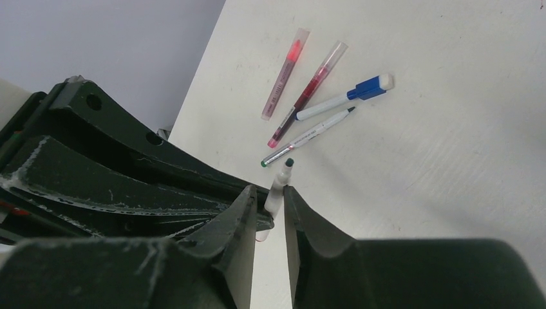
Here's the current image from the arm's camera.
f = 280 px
- Which is closer to where the photo was taken from, the spot at (138, 168) or the spot at (426, 208)? Reply in plain English.
- Going with the spot at (138, 168).
- closer one? the spot at (199, 143) / the spot at (355, 185)
Reply in plain English.
- The spot at (355, 185), by the look of it.
- Guess how far the spot at (346, 28) is from the lens. (Unit: m) Reply in plain English.
- 0.289 m, roughly.
- What's the camera depth reading for the spot at (362, 230) in m? Reply in plain English.
- Estimated at 0.236 m.
- Any idea how far the spot at (461, 108) is from the spot at (426, 208) in m? Reply in plain English.
- Straight line: 0.076 m.
- How much distance separates the camera from the spot at (461, 108) in m? Reply in plain English.
- Looks like 0.195 m.
